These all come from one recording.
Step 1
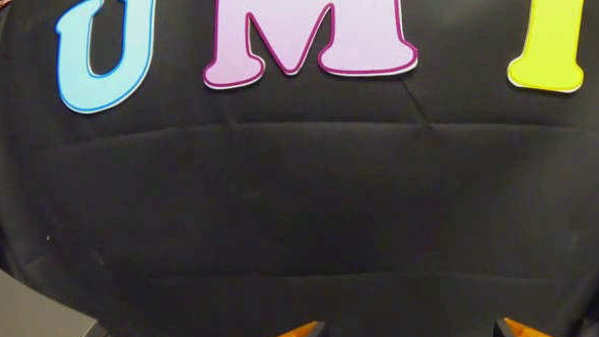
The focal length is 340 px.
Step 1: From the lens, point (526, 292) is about 72.4 centimetres away.
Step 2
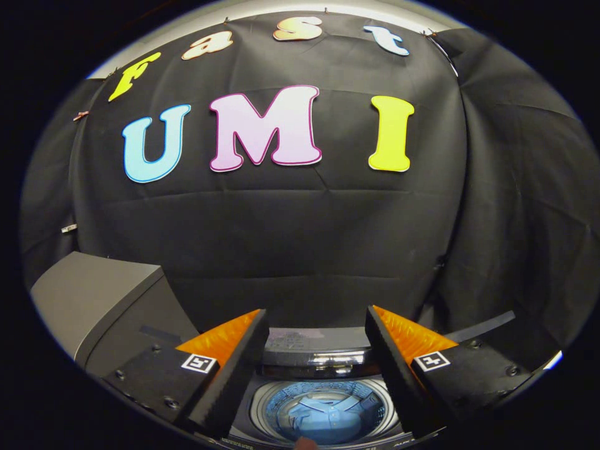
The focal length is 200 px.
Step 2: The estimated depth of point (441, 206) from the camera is 83.0 centimetres.
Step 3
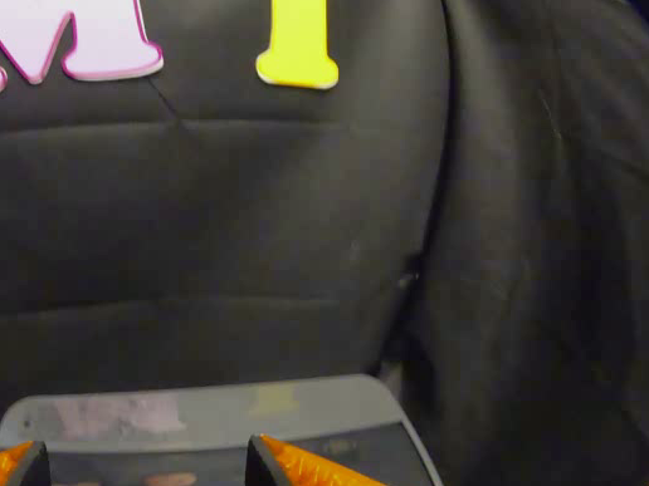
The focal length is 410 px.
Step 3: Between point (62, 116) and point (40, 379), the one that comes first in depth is point (62, 116).
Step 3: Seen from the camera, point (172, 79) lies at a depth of 72.8 centimetres.
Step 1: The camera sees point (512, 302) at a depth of 74.2 centimetres.
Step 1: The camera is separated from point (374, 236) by 76.2 centimetres.
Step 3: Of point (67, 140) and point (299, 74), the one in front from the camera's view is point (67, 140).
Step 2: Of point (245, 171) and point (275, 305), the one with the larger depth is point (275, 305).
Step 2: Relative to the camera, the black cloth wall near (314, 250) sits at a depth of 89.3 centimetres.
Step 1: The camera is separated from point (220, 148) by 77.6 centimetres.
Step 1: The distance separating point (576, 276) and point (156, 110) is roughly 126.6 centimetres.
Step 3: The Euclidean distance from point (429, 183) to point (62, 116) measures 90.3 centimetres.
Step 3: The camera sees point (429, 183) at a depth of 110.1 centimetres.
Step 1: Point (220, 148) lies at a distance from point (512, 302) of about 92.1 centimetres.
